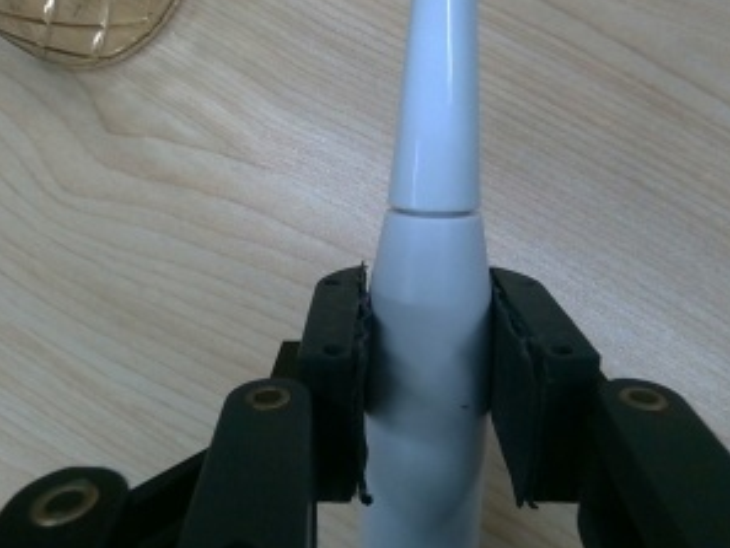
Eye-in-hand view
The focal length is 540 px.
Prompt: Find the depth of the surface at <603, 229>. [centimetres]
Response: 15.1 centimetres

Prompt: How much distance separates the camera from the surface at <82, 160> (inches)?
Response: 7.2 inches

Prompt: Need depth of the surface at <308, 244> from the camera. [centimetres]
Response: 16.6 centimetres

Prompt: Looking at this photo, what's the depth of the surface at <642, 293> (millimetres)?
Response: 147 millimetres

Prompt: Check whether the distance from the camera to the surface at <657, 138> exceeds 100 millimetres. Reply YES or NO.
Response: YES

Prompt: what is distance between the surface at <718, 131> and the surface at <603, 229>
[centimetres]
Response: 4.3 centimetres

